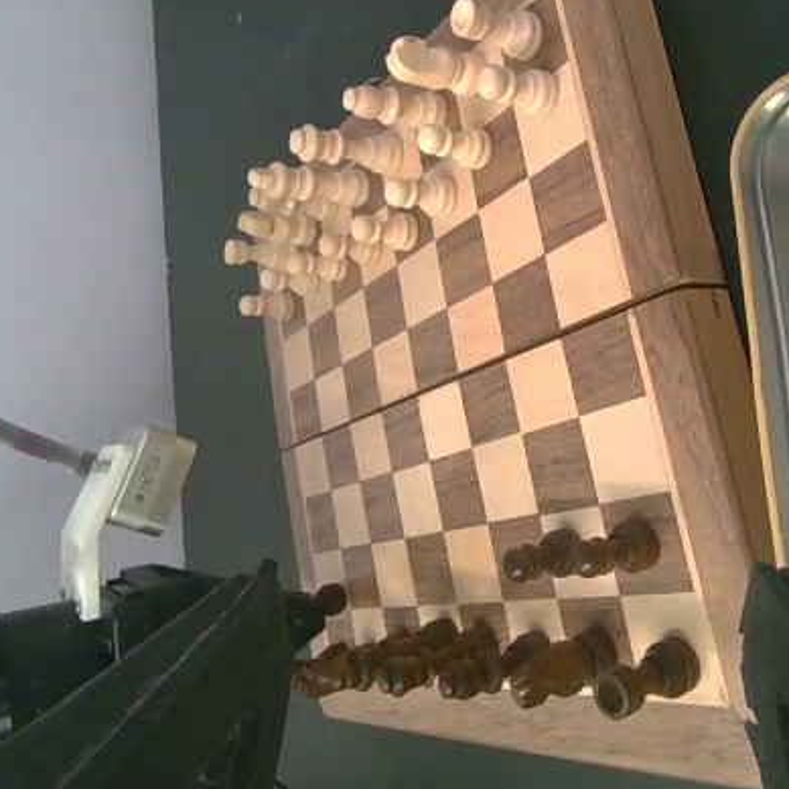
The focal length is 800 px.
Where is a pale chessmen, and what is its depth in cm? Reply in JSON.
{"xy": [516, 29], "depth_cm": 27.6}
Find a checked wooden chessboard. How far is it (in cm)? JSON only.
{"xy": [534, 374], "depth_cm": 28.6}
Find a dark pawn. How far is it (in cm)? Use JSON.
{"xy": [670, 668], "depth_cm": 23.0}
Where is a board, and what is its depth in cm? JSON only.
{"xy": [585, 222], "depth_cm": 26.5}
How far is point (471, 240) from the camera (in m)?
0.31
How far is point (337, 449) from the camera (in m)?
0.40
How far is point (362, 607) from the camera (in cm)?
38.6
